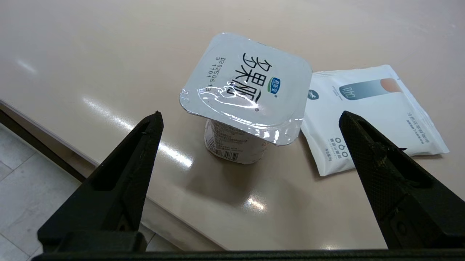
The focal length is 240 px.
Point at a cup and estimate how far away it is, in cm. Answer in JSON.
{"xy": [246, 87], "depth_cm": 12.0}
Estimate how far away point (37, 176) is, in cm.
98.8
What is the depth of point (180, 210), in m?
0.145
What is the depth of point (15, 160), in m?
1.010
